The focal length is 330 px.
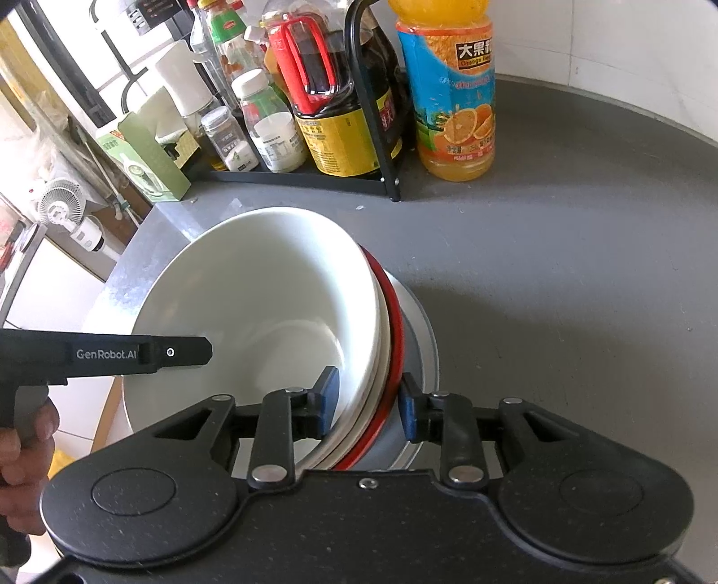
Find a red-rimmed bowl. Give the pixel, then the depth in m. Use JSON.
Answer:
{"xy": [395, 324], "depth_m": 0.133}

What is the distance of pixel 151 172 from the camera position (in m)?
0.395

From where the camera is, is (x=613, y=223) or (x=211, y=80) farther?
(x=211, y=80)

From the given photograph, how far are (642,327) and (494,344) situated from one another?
0.468ft

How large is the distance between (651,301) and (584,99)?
0.267 metres

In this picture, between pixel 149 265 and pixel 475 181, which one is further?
pixel 149 265

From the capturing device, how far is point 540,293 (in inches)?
10.11

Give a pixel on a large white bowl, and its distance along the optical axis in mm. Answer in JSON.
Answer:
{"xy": [260, 306], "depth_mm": 196}

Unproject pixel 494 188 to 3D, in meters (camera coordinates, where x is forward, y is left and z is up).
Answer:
(0.318, -0.132, 0.112)

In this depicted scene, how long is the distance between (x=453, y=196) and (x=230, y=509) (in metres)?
0.332

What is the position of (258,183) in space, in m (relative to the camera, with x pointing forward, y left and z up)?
(0.414, 0.147, 0.151)

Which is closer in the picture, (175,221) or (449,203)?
(449,203)

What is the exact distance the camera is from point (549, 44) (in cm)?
27.1

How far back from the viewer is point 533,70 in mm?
315

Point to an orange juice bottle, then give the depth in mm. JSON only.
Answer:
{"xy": [453, 99], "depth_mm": 240}

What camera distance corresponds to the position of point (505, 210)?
0.302 meters

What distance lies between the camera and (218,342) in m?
0.191

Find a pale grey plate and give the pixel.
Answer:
(424, 342)

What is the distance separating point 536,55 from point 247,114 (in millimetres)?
363

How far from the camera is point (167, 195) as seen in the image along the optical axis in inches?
17.50

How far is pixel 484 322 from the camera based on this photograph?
25.9cm
